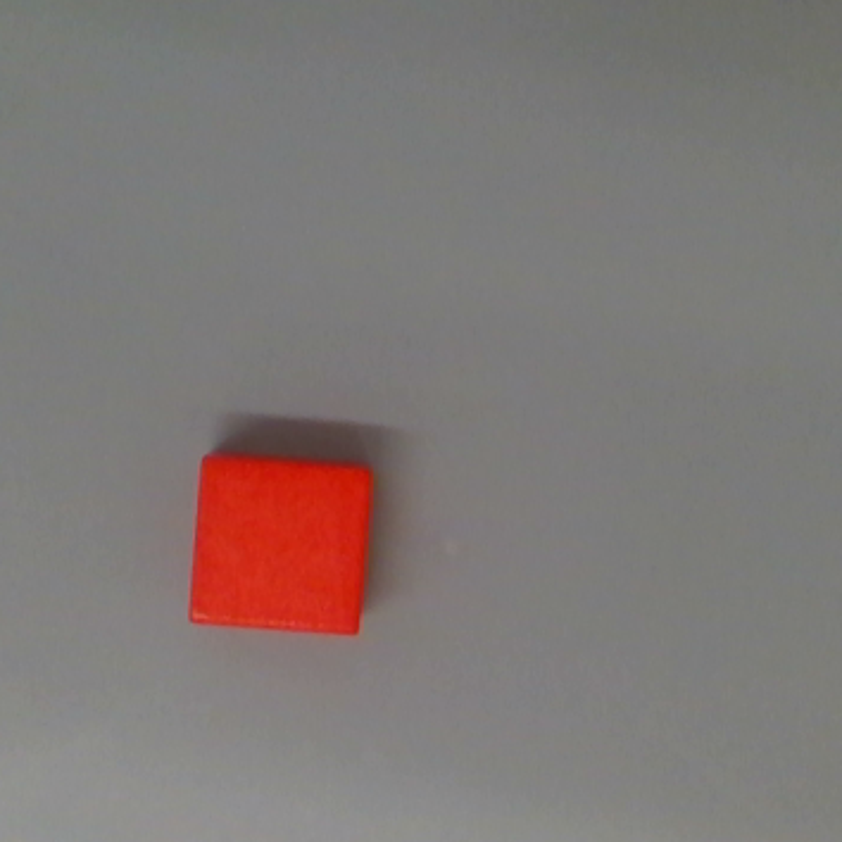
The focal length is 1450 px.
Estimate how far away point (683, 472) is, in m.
0.398
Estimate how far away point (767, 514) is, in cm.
39.9
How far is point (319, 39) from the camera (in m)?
0.386
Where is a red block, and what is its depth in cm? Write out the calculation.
Location: (281, 526)
Endpoints: (197, 537), (365, 551)
Apparent size = √((365 − 197)² + (551 − 537)²) = 169 px
Actual size ≈ 4.3 cm
Distance from the camera = focal length × actual size ÷ apparent size = 1450 × 4.3 ÷ 169 = 36.9 cm
